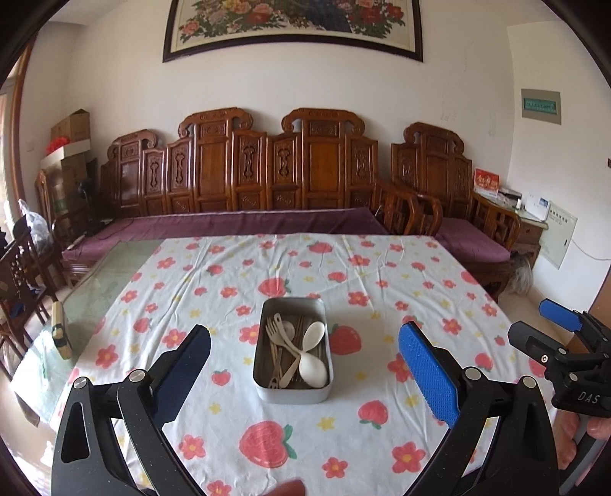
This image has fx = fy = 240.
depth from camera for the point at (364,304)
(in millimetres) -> 537 mm.
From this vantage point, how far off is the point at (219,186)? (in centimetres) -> 137.3 cm.
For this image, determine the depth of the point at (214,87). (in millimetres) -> 1142 mm.
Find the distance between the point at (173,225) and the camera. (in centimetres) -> 121.1 cm.
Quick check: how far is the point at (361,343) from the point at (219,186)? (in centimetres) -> 130.9 cm.
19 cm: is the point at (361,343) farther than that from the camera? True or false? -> True.
